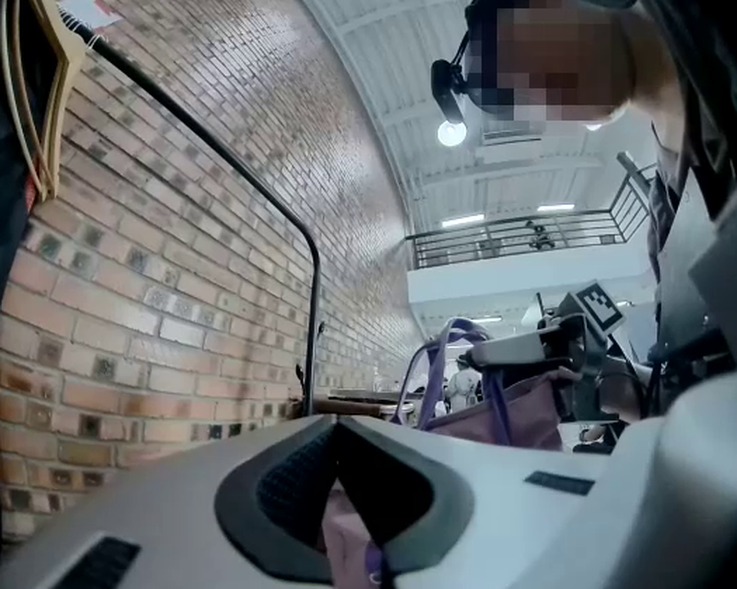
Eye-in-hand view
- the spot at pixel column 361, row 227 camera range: 1.81 m.
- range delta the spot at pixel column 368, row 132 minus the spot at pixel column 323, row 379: 1.93 m.
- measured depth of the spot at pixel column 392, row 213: 3.46 m.
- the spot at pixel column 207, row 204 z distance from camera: 0.50 m.
